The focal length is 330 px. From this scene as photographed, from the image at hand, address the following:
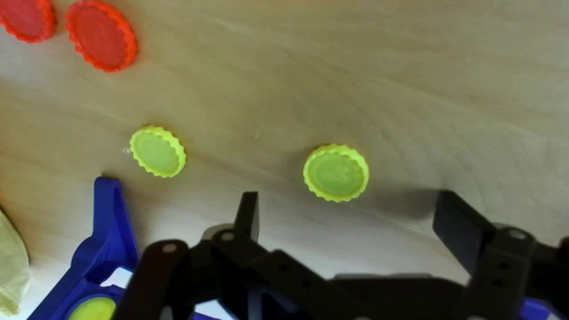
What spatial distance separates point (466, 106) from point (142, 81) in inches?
5.91

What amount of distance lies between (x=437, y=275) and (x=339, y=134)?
0.109 meters

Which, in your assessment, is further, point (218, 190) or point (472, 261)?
point (218, 190)

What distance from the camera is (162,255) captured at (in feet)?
0.335

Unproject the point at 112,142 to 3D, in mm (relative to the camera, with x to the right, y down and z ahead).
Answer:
(-105, -12, 196)

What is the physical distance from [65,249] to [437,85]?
0.320 metres

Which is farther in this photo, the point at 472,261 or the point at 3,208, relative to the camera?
the point at 3,208

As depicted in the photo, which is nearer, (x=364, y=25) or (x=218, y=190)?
(x=364, y=25)

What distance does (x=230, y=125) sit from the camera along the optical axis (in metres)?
0.167

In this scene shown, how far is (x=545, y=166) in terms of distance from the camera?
13.9cm

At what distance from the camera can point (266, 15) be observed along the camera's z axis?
13.2 centimetres

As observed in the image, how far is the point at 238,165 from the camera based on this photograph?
182 mm

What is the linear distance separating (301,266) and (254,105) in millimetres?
88

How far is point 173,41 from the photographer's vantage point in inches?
5.83

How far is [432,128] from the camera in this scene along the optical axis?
0.465 feet

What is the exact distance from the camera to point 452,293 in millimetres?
89

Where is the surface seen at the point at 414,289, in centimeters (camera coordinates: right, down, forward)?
(3.6, 3.5, 9.1)

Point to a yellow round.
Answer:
[93, 309]
